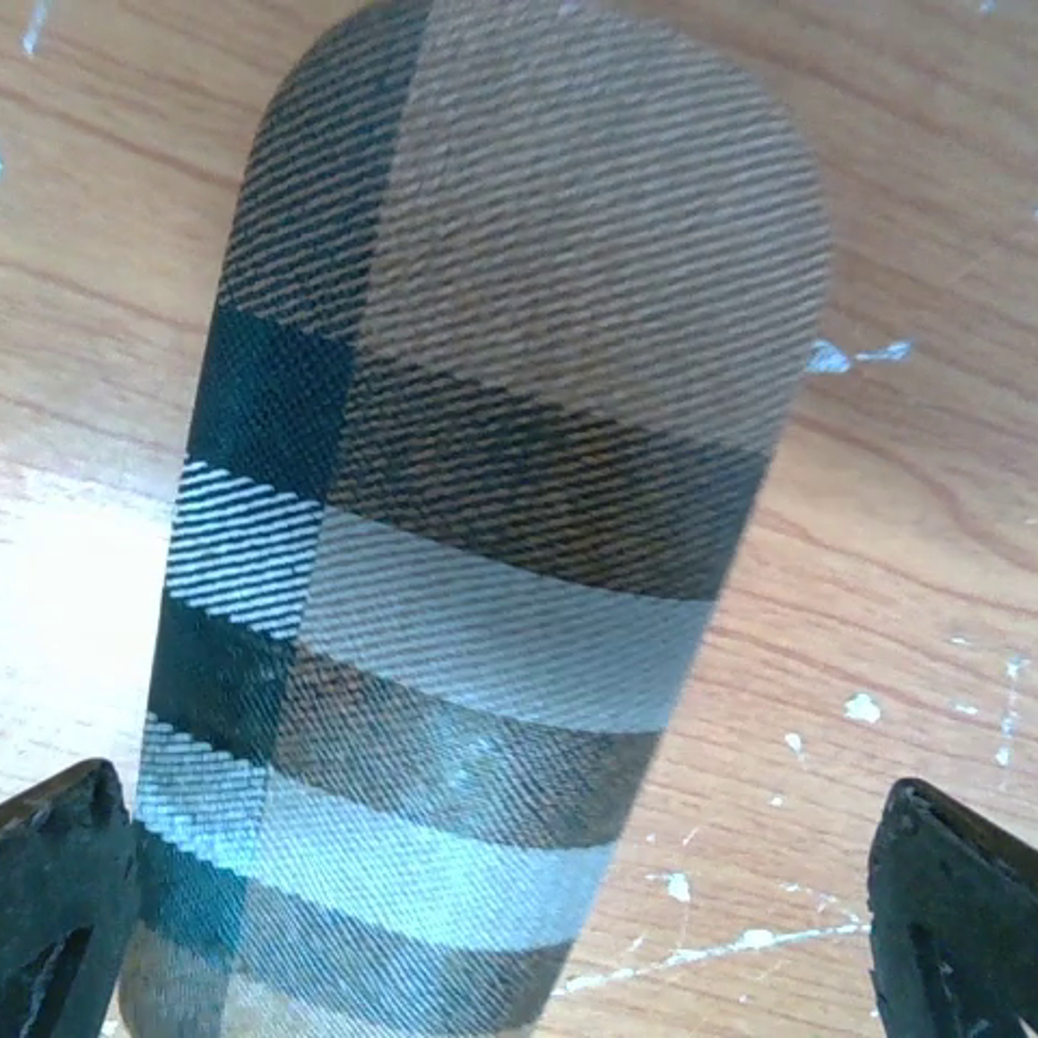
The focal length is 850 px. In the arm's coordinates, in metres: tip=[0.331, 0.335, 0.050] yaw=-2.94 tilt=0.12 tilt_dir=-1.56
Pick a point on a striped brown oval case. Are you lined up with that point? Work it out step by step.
Striped brown oval case: pixel (526, 271)
Where the gripper would land: (502, 638)
Error right in the image ≈ 0.003 m
Error up in the image ≈ 0.059 m
Image right, in the arm's axes = (cos(yaw), sin(yaw)) = (cos(-2.94), sin(-2.94)) = (-0.980, -0.200)
Image up, in the arm's axes = (-sin(yaw), cos(yaw)) = (0.200, -0.980)
Move = error right × image right + error up × image up = 0.003 × (-0.980, -0.200) + 0.059 × (0.200, -0.980) = (0.009, -0.058) m
Goal = tip + move = (0.331, 0.335) + (0.009, -0.058) = (0.340, 0.277) m
Distance to move = √(0.009² + (-0.058)²) = 0.059 m
Lined up (within 0.02 m)? 0.059 ≥ 0.02, so no
